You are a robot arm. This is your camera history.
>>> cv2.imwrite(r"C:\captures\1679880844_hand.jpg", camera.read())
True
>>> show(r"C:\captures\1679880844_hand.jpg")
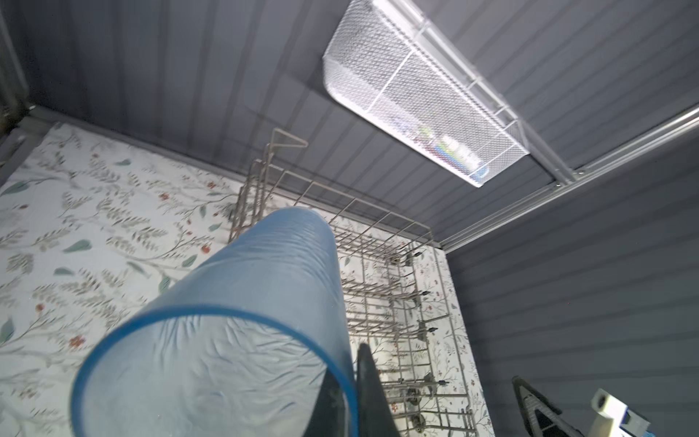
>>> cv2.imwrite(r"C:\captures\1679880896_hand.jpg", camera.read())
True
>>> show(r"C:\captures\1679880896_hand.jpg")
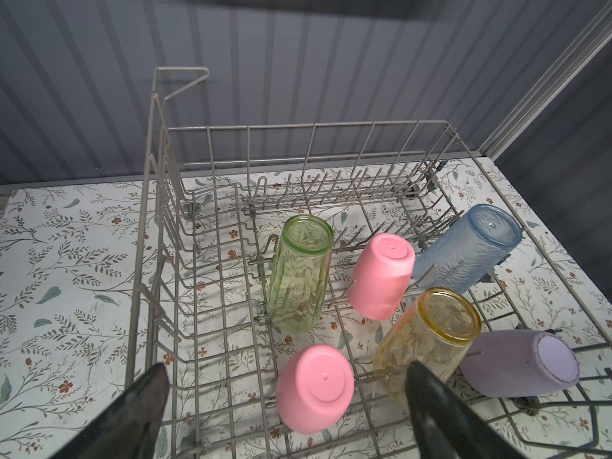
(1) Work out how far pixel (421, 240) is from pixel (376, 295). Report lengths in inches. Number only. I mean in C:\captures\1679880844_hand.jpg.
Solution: 13.9
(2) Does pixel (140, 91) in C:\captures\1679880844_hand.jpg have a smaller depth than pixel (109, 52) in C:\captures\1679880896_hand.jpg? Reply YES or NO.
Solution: NO.
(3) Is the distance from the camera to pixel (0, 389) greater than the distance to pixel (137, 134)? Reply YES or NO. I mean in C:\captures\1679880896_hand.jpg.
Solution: NO.
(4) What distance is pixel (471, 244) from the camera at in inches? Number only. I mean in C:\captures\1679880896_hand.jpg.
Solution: 13.9
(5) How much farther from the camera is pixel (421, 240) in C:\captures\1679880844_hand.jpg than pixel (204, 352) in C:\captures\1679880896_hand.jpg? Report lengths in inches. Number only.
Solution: 22.8
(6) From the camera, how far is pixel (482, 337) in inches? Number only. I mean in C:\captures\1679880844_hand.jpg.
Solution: 32.8
